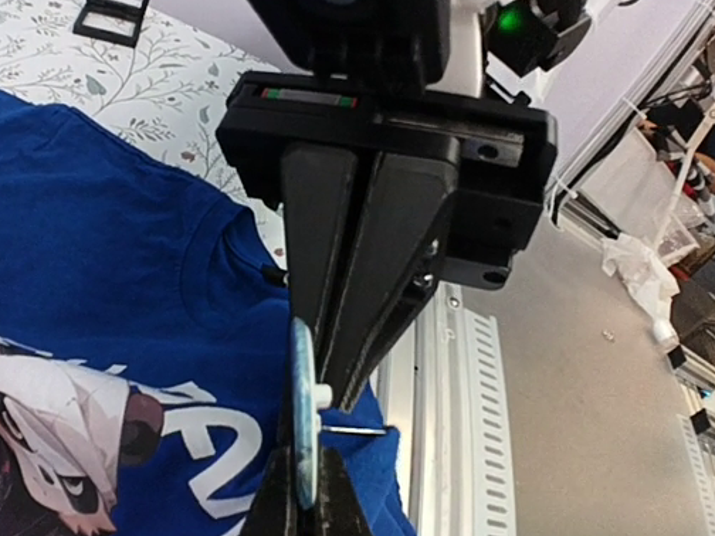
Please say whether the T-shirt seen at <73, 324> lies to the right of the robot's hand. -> No
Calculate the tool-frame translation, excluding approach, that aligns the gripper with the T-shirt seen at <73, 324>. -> It's 0.120 m left and 0.059 m down.
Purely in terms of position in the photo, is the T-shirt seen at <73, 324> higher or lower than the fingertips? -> In the photo, the T-shirt seen at <73, 324> appears higher than the fingertips.
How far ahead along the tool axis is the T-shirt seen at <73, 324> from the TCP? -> Around 0.120 m forward.
